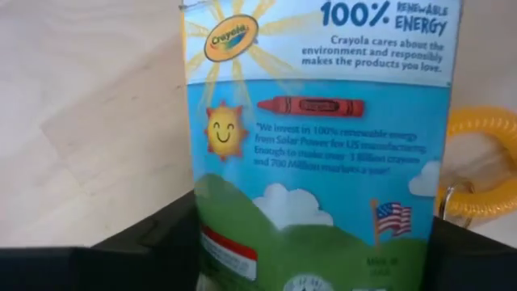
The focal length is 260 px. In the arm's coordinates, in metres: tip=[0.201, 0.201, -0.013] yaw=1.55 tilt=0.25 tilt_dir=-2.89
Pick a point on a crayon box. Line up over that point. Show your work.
Crayon box: at (315, 153)
Spot straight below the gripper: (284, 193)
Gap right in the picture: about 0.006 m
Gap up in the picture: about 0.023 m
Picture right, in the arm's axes = (cos(yaw), sin(yaw)) = (cos(1.55), sin(1.55)) = (0.021, 1.000)
Picture up, in the arm's axes = (-sin(yaw), cos(yaw)) = (-1.000, 0.021)
Move = gap right * picture right + gap up * picture up = 0.006 * (0.021, 1.000) + 0.023 * (-1.000, 0.021) = (-0.023, 0.006) m
Target = tip + move = (0.201, 0.201) + (-0.023, 0.006) = (0.178, 0.207) m
Distance to move = sqrt((-0.023)^2 + 0.006^2) = 0.024 m
Lined up already (within 0.02 m)? 0.024 >= 0.02, so no
